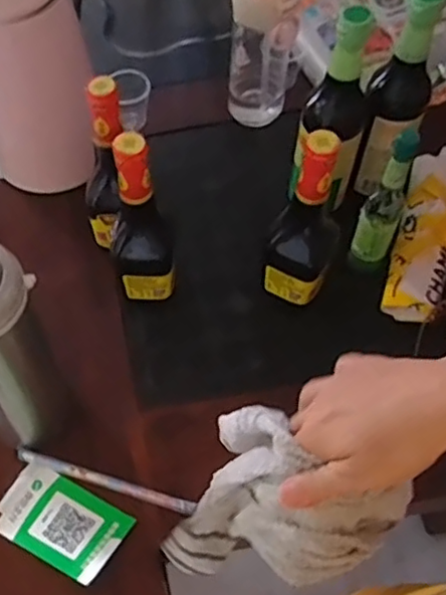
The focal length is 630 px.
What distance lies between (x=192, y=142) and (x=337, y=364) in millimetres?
495

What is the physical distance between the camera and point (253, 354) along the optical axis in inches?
28.07

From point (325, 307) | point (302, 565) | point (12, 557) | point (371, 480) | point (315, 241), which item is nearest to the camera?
point (371, 480)

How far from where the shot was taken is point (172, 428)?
2.134 feet

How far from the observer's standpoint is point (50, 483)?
612mm

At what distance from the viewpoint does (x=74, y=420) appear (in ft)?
2.11

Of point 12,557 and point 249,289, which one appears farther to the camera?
point 249,289

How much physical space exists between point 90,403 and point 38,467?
87 mm

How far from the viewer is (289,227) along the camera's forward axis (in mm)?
659

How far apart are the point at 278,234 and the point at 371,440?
0.36 m

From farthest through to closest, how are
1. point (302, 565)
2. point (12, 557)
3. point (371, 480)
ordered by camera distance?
point (12, 557) → point (302, 565) → point (371, 480)

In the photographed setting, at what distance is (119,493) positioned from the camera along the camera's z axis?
0.60 metres

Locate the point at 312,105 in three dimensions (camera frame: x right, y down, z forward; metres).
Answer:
(0.089, -0.191, 0.696)

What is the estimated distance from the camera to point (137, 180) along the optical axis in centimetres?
59.0

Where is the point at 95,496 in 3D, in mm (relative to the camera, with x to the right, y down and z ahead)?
(-127, 200, 603)

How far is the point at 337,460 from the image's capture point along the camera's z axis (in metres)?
0.36

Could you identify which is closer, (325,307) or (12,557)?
(12,557)

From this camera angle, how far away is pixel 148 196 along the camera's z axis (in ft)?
2.04

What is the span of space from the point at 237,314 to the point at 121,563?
30.7cm

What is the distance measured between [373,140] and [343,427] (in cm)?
46.6

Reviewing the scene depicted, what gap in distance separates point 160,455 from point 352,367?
28.6 cm

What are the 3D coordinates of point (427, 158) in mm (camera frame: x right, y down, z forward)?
(247, -163, 835)

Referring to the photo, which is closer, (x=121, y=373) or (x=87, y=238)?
(x=121, y=373)
